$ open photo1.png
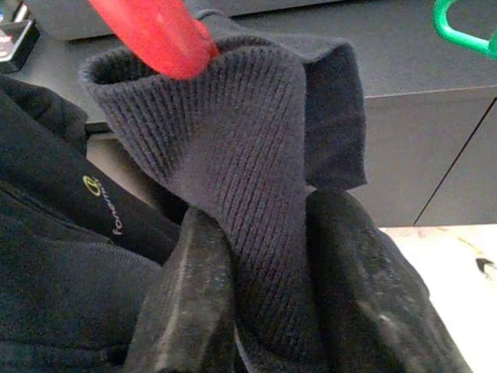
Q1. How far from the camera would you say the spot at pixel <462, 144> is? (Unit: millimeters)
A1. 416 millimeters

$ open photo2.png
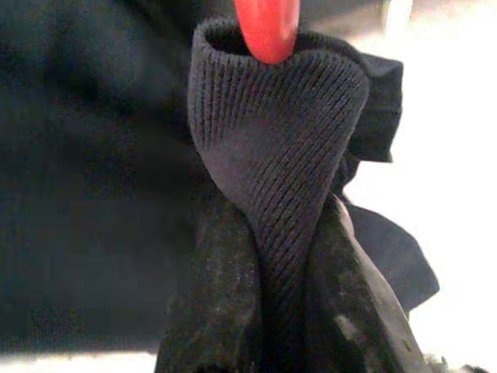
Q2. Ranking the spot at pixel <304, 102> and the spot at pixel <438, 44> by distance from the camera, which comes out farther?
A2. the spot at pixel <438, 44>

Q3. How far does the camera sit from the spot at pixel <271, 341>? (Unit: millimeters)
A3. 64 millimeters

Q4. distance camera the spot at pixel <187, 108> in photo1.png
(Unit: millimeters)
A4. 65 millimeters

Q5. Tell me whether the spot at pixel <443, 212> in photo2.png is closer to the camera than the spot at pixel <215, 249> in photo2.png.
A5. no

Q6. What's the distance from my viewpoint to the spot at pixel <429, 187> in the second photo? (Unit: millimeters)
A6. 638 millimeters

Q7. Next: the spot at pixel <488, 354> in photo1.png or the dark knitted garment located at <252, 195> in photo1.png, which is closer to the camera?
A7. the dark knitted garment located at <252, 195> in photo1.png

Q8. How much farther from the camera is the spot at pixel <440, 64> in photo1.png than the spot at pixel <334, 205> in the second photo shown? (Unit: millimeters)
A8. 280 millimeters

